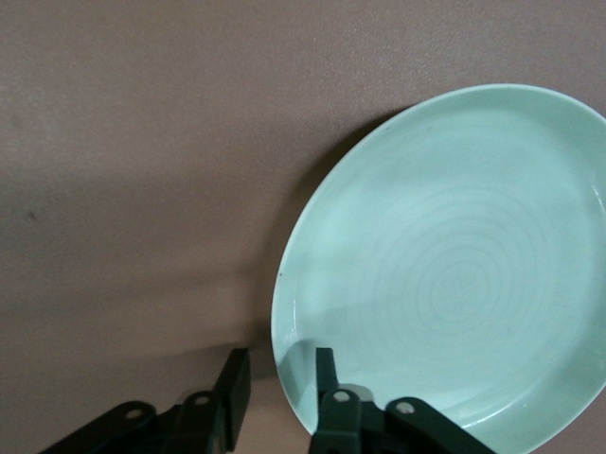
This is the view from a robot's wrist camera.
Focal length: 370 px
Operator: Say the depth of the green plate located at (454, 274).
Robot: 175mm
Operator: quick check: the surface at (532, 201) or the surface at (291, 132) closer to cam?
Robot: the surface at (291, 132)
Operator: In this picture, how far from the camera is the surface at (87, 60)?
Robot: 127mm
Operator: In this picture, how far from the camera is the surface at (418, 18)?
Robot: 145mm
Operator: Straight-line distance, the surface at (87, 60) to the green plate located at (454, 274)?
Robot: 174mm
